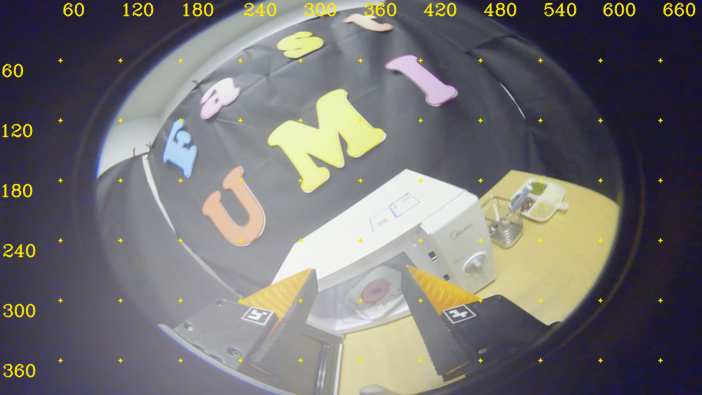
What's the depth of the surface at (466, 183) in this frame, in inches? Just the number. 23.7
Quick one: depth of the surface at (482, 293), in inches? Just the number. 9.8
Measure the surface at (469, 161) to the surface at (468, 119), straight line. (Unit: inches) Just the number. 8.0
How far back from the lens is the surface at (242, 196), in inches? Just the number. 24.1
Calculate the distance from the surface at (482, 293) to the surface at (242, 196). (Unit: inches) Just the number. 33.9
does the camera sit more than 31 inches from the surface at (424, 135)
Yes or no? No
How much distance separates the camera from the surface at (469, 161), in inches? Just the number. 22.7
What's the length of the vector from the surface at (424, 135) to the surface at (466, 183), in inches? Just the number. 11.1
